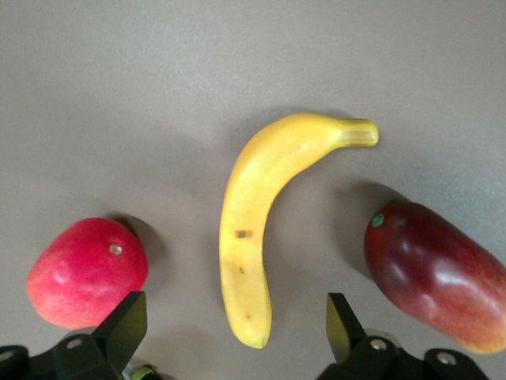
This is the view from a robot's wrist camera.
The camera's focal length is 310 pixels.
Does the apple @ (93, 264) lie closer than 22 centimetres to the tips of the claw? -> Yes.
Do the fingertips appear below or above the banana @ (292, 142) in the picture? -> Below.
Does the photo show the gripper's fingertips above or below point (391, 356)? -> Above.
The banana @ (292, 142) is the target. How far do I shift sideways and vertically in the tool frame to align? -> Right: 3.4 centimetres, up: 9.1 centimetres.
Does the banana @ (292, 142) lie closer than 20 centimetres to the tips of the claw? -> Yes.
